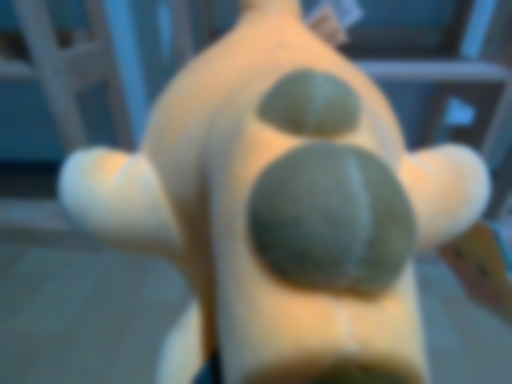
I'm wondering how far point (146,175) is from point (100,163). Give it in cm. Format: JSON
{"answer_cm": 2.0}
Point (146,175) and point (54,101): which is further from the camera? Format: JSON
{"answer": "point (54,101)"}
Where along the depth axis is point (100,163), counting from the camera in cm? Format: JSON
{"answer_cm": 11.8}
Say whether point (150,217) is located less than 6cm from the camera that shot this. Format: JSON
{"answer": false}
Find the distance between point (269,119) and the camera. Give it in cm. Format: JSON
{"answer_cm": 6.1}
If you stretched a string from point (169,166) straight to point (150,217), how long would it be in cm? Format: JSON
{"answer_cm": 1.9}
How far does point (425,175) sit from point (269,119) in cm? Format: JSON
{"answer_cm": 9.0}
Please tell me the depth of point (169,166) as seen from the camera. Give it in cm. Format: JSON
{"answer_cm": 10.9}
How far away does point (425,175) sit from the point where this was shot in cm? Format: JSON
{"answer_cm": 12.4}
